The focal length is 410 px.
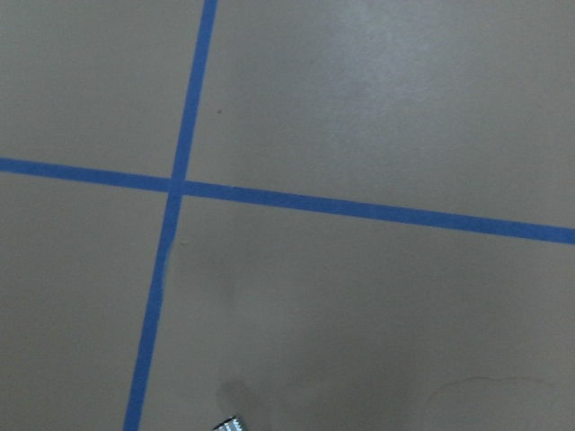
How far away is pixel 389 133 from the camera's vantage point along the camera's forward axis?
28.7cm

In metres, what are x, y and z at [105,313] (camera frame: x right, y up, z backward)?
(-0.124, -0.068, -0.282)

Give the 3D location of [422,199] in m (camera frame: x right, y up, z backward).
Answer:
(0.090, 0.009, -0.278)

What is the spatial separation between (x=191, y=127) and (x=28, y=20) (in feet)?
0.542

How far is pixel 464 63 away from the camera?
291mm

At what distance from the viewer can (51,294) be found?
0.288 metres

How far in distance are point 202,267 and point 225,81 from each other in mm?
135

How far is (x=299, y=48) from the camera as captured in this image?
11.90 inches

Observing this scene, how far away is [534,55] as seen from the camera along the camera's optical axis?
0.288 metres

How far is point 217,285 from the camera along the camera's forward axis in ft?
0.915

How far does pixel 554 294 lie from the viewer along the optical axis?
0.262 m

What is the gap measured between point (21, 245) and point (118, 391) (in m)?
0.125

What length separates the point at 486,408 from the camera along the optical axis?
255 mm

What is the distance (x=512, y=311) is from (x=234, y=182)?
20.0 cm

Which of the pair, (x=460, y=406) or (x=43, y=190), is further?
(x=43, y=190)

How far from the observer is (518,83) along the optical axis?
28.5 centimetres

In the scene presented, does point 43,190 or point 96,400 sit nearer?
point 96,400

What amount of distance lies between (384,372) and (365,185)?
122 millimetres

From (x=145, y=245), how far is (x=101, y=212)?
0.137 ft

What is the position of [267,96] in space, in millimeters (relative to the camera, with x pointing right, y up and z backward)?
(-15, 84, -298)

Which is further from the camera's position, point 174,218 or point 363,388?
point 174,218
